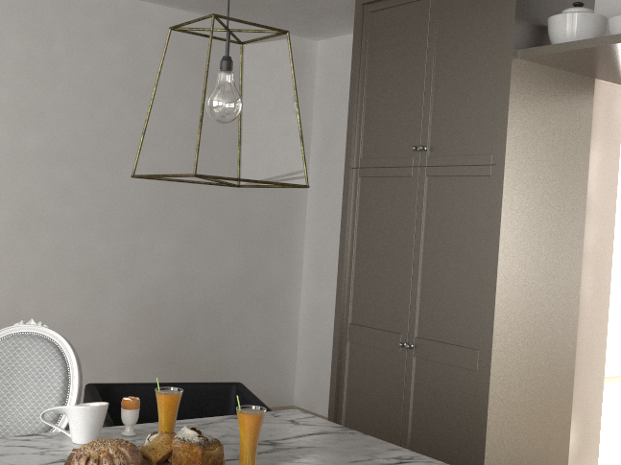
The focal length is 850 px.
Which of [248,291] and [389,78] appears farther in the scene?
[248,291]

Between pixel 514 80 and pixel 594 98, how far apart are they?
2.10 ft

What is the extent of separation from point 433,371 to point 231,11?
7.81ft

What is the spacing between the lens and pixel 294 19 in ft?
16.3

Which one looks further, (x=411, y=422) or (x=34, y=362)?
(x=411, y=422)

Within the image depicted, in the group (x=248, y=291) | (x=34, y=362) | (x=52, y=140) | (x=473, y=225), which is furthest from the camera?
(x=248, y=291)

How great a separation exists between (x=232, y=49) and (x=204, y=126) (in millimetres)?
508

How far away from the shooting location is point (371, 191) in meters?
4.26

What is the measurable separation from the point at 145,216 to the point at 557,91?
2.36 metres

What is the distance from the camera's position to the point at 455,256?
3790 millimetres

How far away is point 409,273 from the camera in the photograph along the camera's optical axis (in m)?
4.00

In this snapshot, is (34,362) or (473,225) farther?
(473,225)

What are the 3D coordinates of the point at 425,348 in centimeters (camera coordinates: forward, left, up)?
(390, -53, -53)

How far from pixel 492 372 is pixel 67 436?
194cm

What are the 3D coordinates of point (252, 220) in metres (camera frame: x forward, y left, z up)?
(5.28, 0.36, 0.07)

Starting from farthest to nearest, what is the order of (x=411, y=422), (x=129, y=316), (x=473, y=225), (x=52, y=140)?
(x=129, y=316)
(x=52, y=140)
(x=411, y=422)
(x=473, y=225)

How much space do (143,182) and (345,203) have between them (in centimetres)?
122

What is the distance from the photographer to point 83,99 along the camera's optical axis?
15.0ft

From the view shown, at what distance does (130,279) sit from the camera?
480 cm

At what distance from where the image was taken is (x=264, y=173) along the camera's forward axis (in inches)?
83.3

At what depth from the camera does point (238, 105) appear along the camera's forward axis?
1979 millimetres

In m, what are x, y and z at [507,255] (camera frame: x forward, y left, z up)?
(3.59, -0.83, -0.10)

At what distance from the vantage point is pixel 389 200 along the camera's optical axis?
4.15 m
